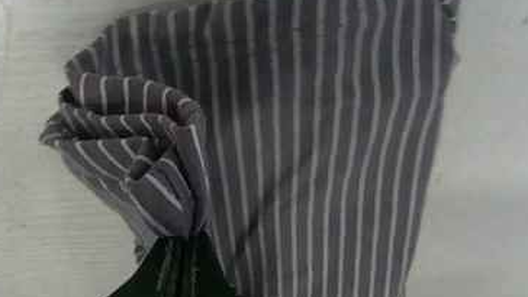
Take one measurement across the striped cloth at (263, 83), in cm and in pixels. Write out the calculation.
Actual size ≈ 12.6 cm
Edges: (88, 47), (438, 119)
Size in pixels = √((438 − 88)² + (119 − 47)²) = 357 px
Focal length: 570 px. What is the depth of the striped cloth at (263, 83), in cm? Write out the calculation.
Depth = focal length × actual size / size in pixels = 570 × 12.6 / 357 = 20.1 cm
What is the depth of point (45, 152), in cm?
20.4
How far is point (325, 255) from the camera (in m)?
0.24
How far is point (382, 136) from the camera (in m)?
0.21
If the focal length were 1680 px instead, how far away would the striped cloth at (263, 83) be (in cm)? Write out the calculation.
Depth = focal length × actual size / size in pixels = 1680 × 12.6 / 357 = 59.3 cm
